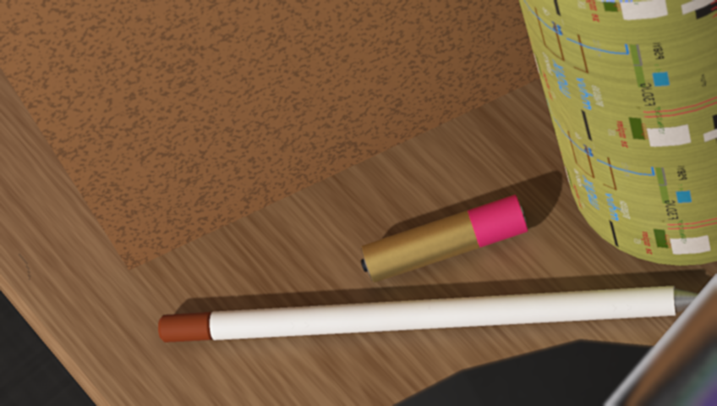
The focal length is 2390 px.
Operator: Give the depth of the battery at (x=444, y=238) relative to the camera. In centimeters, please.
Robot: approx. 64 centimeters
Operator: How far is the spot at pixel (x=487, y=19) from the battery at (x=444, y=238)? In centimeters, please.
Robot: approx. 6 centimeters
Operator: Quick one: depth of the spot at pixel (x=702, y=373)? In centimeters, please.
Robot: approx. 33 centimeters
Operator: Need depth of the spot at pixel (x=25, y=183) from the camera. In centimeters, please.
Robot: approx. 68 centimeters
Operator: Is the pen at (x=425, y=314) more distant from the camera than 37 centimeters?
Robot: yep
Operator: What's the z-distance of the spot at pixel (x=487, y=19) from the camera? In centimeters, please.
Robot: approx. 63 centimeters
